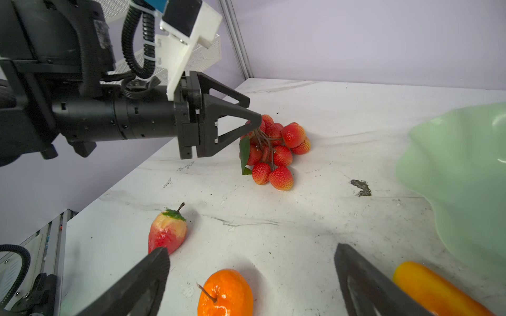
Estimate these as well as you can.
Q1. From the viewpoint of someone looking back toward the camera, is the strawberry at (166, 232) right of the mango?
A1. yes

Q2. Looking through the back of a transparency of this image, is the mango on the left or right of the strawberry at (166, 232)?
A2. left

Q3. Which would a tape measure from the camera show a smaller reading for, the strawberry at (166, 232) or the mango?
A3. the mango

